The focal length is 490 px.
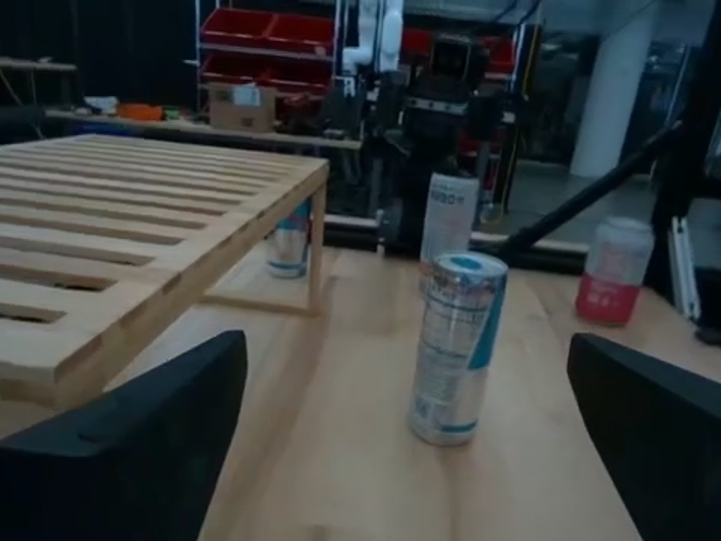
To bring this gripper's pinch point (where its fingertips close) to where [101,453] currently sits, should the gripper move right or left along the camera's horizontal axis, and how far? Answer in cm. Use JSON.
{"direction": "left", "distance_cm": 4.4}

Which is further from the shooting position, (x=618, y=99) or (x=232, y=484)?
(x=618, y=99)

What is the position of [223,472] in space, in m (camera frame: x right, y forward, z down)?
(-0.087, 0.310, 0.129)

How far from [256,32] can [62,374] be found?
503.2 cm

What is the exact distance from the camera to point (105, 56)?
12.876 feet

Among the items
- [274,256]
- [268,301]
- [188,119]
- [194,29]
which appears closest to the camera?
[268,301]

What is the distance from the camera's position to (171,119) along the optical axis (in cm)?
330.7

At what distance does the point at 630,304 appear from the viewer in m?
0.558

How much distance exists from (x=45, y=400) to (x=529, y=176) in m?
5.517

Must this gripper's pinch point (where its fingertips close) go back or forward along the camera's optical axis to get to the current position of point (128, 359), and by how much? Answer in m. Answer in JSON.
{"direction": "forward", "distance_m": 0.049}

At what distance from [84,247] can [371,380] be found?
27.3cm

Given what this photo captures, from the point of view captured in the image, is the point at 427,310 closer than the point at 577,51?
Yes

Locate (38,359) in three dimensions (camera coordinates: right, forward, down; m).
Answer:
(-0.083, 0.127, 0.023)

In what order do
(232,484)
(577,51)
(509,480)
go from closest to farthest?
(232,484) → (509,480) → (577,51)

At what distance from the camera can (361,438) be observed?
35.3cm

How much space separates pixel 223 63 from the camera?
14.581 feet

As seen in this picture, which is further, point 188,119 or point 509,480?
point 188,119

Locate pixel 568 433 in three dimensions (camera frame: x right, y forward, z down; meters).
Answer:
(0.165, 0.378, 0.129)

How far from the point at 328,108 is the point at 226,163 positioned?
9.352 ft

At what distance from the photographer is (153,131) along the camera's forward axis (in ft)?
10.441

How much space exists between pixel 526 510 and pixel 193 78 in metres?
4.696

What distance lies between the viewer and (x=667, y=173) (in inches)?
26.31

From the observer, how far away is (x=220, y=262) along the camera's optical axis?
22.5 centimetres

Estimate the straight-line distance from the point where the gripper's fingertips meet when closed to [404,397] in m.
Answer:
0.310

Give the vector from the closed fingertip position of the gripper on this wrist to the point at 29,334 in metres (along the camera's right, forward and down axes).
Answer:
(-0.107, 0.029, -0.002)

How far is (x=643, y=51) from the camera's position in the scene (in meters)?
4.765
